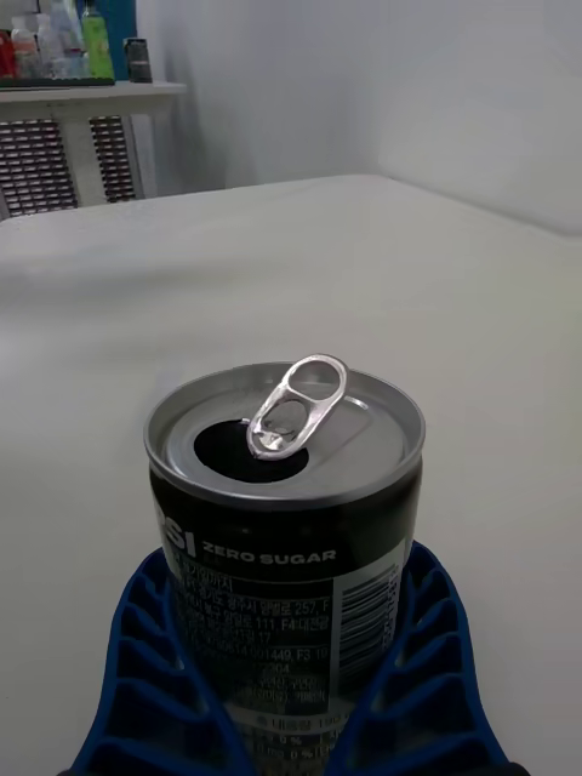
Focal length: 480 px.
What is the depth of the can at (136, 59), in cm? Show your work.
Actual span ≈ 6.3 cm
Endpoints: (127, 61), (148, 58)
Span in the image = √((148 - 127)² + (61 - 58)²) = 21 px
Depth = focal length × actual span / span in the image = 480 × 6.3 / 21 = 144.0 cm
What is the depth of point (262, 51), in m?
1.07
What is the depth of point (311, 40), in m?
0.89
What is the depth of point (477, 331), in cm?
35.8
